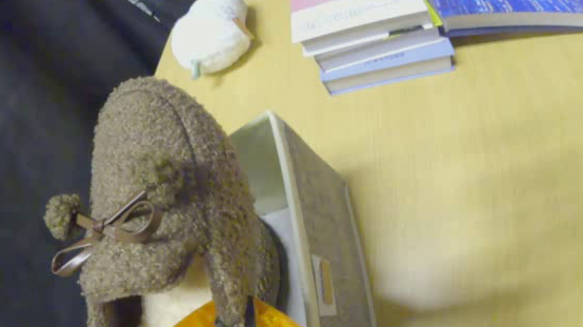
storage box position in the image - (332, 246)
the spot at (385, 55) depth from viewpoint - 15.2 inches
